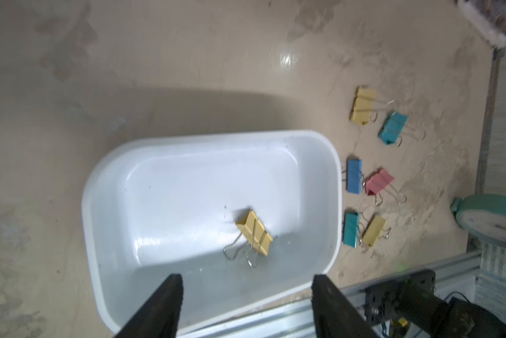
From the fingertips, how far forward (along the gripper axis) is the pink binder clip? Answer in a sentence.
Along the tool axis, the pink binder clip sits beyond the tool tip by 25.1 centimeters.
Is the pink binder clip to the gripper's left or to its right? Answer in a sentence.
With respect to the fingers, the pink binder clip is located on the right.
